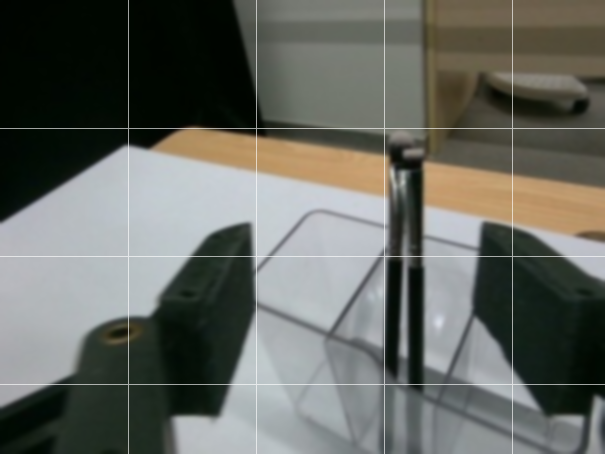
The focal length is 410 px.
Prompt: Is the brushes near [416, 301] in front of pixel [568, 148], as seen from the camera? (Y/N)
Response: Y

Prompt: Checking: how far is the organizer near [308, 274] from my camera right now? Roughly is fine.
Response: 20 cm

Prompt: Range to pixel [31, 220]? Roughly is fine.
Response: 46 cm

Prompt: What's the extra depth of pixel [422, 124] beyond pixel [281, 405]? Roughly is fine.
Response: 119 cm

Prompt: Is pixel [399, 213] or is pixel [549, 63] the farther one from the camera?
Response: Pixel [549, 63]

